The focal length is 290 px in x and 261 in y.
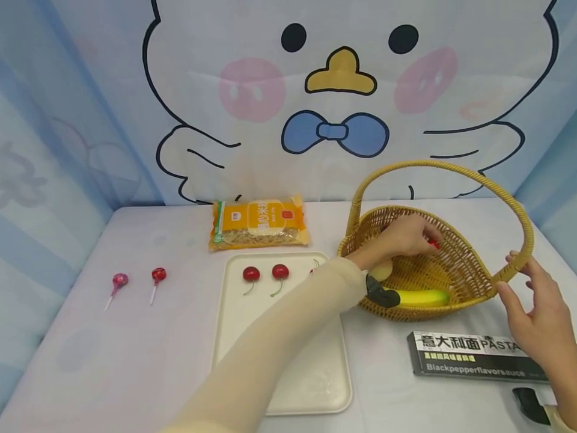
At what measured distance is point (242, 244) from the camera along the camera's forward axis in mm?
639

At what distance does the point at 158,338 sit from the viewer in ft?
1.60

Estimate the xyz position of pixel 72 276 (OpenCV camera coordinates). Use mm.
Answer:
(-422, 130, 569)

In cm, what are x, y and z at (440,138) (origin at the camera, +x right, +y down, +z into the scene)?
(31.9, -18.1, 61.2)

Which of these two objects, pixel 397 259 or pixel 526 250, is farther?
pixel 397 259

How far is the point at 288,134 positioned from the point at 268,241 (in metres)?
0.25

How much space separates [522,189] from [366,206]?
1.188 ft

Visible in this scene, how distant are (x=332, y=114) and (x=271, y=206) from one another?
0.835ft

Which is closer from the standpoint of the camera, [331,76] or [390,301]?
[390,301]

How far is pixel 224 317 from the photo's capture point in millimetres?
517

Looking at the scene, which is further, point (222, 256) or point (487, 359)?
point (222, 256)

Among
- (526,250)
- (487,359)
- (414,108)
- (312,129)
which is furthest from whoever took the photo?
(312,129)

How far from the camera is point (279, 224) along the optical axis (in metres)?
0.64

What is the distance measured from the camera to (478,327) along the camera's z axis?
0.51m

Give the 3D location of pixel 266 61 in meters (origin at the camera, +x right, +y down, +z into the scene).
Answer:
(-0.034, -0.266, 0.457)

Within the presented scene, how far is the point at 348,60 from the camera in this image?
1.618 feet

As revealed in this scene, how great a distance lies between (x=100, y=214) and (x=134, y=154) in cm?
17.6

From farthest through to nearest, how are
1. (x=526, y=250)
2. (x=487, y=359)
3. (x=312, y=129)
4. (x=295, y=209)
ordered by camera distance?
(x=295, y=209)
(x=312, y=129)
(x=487, y=359)
(x=526, y=250)

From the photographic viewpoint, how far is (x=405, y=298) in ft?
1.61

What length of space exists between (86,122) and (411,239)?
0.64 meters

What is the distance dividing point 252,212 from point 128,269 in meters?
0.28

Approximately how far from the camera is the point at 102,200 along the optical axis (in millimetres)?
677

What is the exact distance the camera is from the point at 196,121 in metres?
0.55
